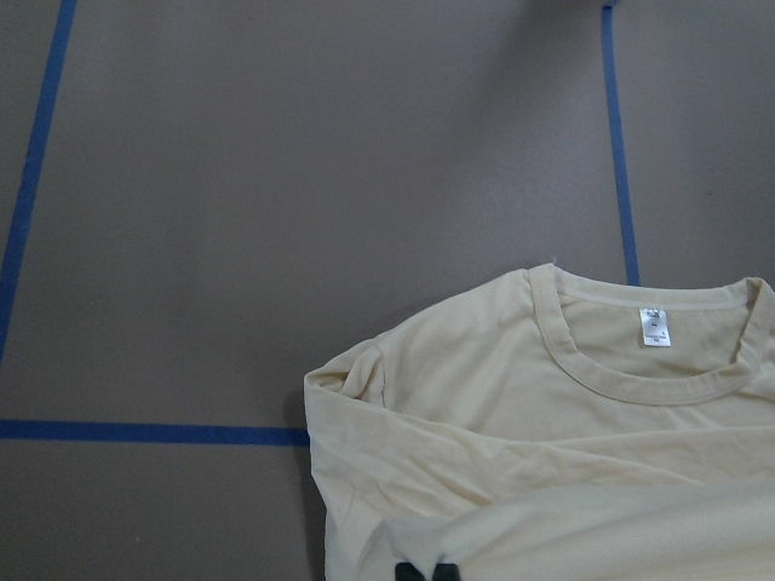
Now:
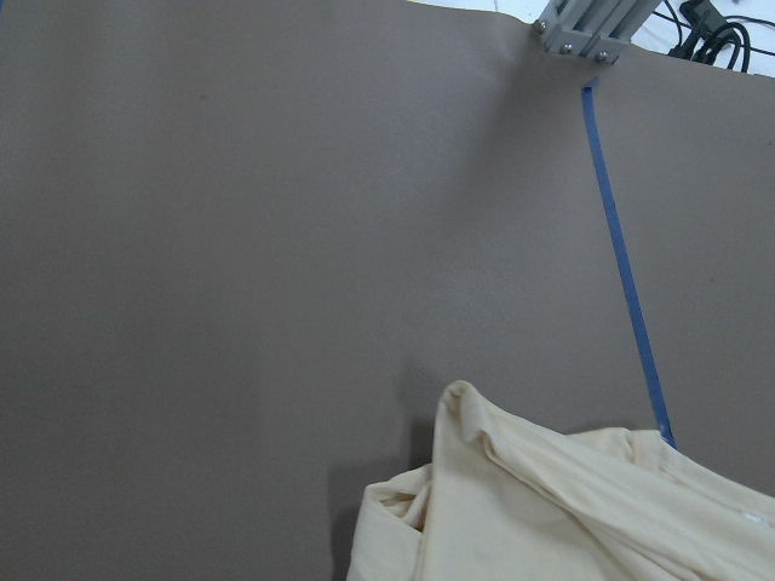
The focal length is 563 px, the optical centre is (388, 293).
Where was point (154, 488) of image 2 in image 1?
[206, 327]
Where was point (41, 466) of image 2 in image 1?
[125, 305]
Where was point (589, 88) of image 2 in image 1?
[609, 7]
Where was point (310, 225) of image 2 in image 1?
[336, 132]
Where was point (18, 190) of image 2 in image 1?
[105, 97]
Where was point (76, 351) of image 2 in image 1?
[150, 224]
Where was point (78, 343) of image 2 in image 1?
[151, 217]
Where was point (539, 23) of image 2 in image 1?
out of view
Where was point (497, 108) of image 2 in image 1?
[516, 28]
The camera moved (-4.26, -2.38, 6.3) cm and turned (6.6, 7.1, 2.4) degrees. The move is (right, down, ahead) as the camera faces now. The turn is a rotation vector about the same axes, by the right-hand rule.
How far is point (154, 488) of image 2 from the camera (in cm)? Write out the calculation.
Same point in image 1: (206, 327)
Lens distortion: small
Corrected for the turn = (206, 327) rotated by (-6.6, -7.1, -2.4) degrees = (125, 406)
Shift in y = 406 − 488 = -82 px
Pixels from centre = 406 − 293 = 113 px
Depth = (focal length × move down − pixels from centre × move ahead) / shift = (563 × (-2.38) − 113 × 6.3) / (-82) = (-1339.94 − 711.9) / (-82) = -2051.84 / (-82) = 25.0 cm
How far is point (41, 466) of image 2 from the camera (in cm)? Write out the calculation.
Same point in image 1: (125, 305)
Lens distortion: small
Corrected for the turn = (125, 305) rotated by (-6.6, -7.1, -2.4) degrees = (33, 387)
Shift in y = 387 − 466 = -79 px
Pixels from centre = 387 − 293 = 94 px
Depth = (focal length × move down − pixels from centre × move ahead) / shift = (563 × (-2.38) − 94 × 6.3) / (-79) = (-1339.94 − 592.2) / (-79) = -1932.14 / (-79) = 24.5 cm
